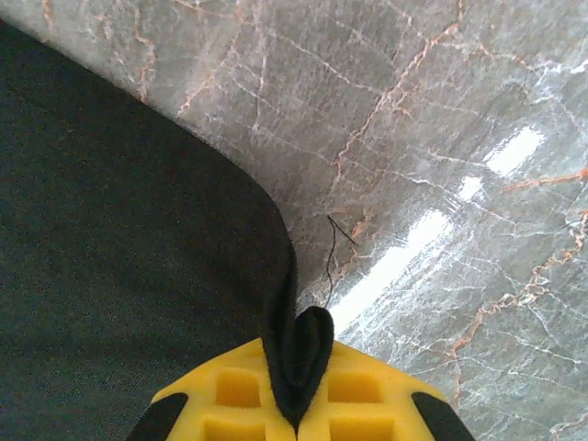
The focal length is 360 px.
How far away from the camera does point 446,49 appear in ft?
0.265

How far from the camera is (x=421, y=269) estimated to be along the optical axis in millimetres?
103

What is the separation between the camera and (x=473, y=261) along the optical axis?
0.101 m

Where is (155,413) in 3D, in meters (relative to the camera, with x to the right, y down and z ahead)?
(-0.023, 0.032, 0.057)

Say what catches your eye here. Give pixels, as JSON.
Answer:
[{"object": "fine loose dark thread", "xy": [331, 253]}]

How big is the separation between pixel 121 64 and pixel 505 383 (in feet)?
0.488

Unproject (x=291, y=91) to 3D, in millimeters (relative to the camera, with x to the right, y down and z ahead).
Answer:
(-1, -31, 87)

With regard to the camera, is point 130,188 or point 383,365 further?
point 130,188

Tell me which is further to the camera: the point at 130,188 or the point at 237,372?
the point at 130,188

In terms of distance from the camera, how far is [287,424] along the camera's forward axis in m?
0.055

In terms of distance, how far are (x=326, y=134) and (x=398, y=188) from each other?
24 mm

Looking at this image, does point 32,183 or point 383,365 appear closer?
point 383,365

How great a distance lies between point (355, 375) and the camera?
0.230ft

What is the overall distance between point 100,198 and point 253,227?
4.2cm

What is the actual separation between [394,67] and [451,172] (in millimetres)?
30

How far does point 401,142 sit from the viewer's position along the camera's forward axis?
3.53 inches

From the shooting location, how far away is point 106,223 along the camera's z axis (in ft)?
0.323

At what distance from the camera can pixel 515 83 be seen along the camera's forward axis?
82mm
